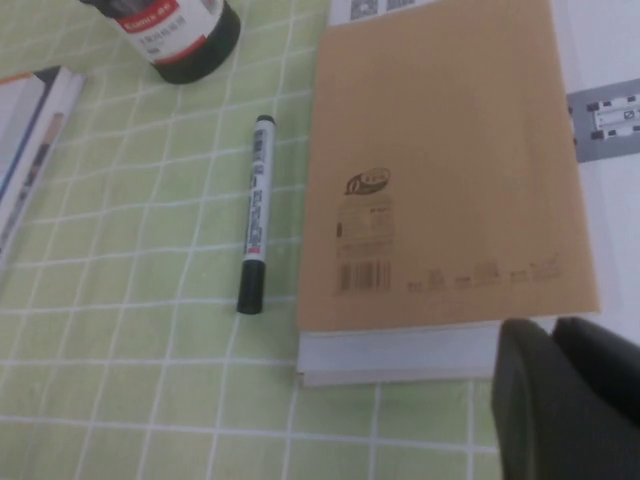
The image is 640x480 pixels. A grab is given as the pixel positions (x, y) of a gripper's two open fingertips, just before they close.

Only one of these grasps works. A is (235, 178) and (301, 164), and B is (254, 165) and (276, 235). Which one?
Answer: A

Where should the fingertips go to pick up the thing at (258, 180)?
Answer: [[241, 215], [287, 206]]

